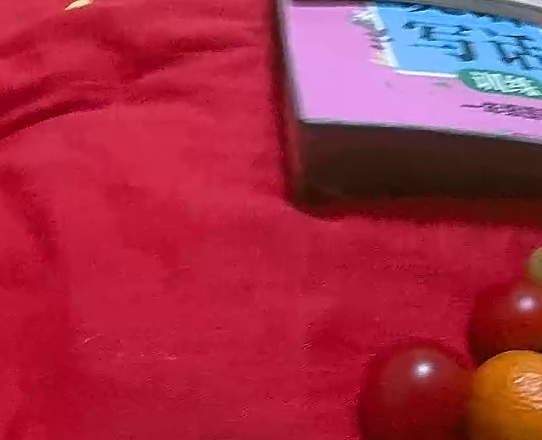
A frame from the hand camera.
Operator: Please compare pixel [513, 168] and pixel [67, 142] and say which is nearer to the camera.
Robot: pixel [513, 168]
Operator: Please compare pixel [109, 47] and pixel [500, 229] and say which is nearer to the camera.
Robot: pixel [500, 229]
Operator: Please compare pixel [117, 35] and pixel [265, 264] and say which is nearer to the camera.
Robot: pixel [265, 264]
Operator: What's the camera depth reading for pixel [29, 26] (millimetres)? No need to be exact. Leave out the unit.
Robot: 239
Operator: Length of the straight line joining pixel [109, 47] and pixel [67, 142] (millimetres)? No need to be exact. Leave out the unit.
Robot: 68
